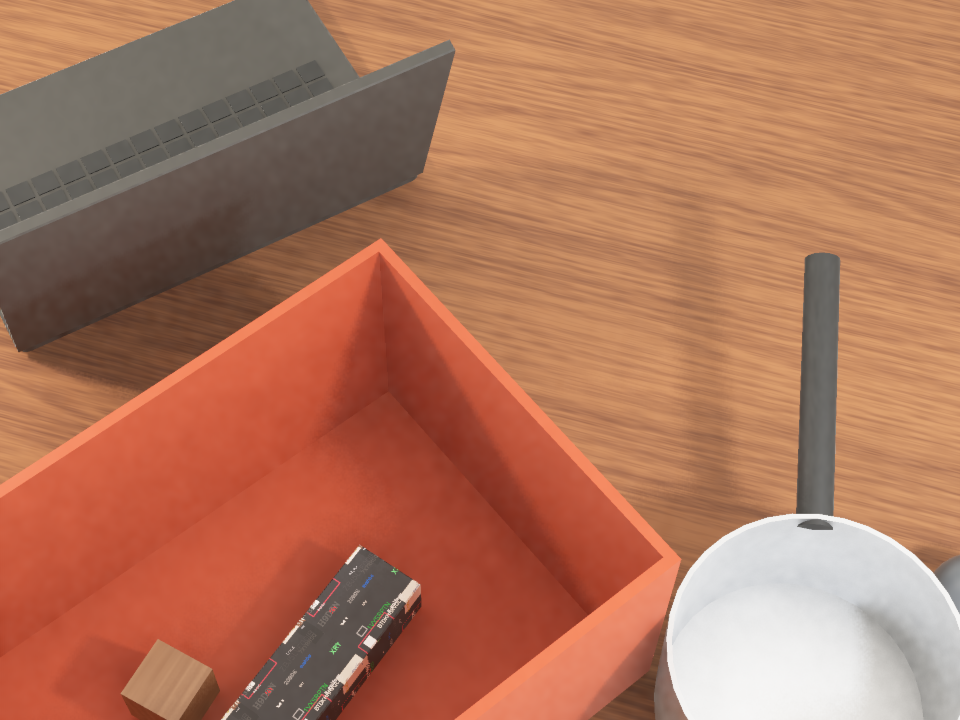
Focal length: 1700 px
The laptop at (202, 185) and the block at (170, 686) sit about 30 cm from each other.
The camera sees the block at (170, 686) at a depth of 99 cm.
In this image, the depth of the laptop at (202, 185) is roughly 103 cm.
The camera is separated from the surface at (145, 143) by 122 cm.
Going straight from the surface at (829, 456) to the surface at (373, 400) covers 30 cm.
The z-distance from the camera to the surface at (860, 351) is 116 cm.
